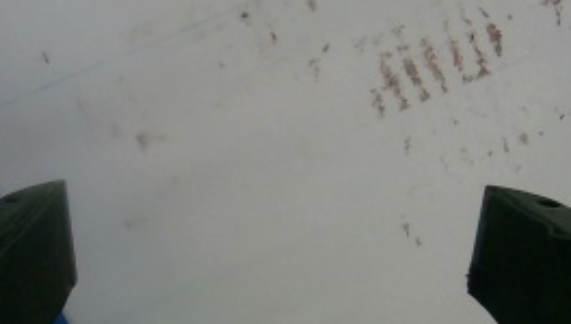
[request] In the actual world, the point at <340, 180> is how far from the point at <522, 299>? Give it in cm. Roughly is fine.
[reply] Roughly 16 cm.
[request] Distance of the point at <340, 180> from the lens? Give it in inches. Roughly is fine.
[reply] Roughly 10 in.
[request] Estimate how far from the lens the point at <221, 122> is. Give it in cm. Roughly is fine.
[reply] Roughly 23 cm.
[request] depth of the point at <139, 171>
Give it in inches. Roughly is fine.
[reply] Its depth is about 9 in.
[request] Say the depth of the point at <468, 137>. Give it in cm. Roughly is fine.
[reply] 26 cm from the camera.
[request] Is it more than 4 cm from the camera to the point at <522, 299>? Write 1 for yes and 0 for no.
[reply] 1
